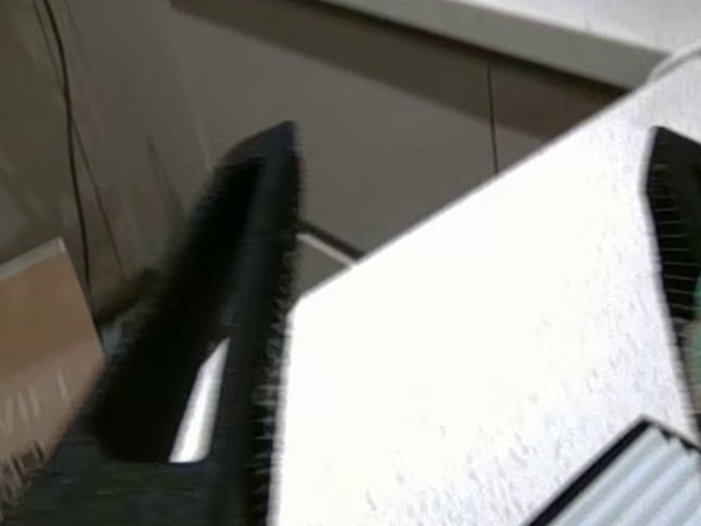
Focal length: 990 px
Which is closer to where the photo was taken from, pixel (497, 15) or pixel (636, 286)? Pixel (636, 286)
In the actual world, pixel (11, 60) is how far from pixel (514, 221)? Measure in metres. Around 1.205 m
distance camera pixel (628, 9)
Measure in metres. Around 0.774 m
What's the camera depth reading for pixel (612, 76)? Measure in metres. Around 0.755 m
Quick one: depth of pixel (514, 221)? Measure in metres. Around 0.557 m
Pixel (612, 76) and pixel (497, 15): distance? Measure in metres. Around 0.121 m
